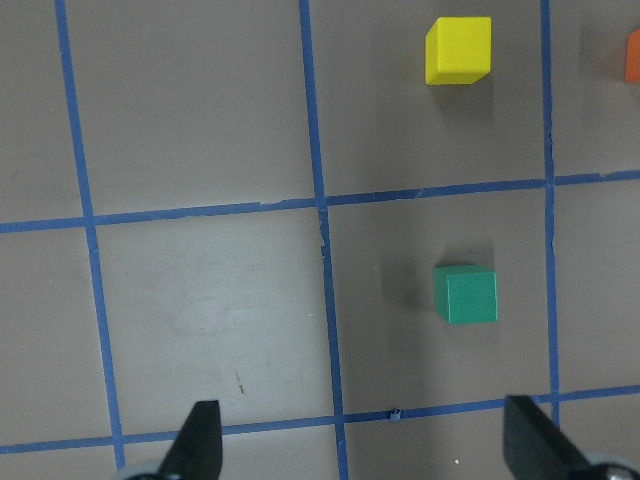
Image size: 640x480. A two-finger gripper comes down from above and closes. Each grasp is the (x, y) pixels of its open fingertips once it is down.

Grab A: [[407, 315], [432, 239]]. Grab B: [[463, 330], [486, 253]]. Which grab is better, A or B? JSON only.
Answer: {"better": "B", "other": "misses"}

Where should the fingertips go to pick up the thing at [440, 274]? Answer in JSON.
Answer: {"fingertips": [[424, 296], [499, 288]]}

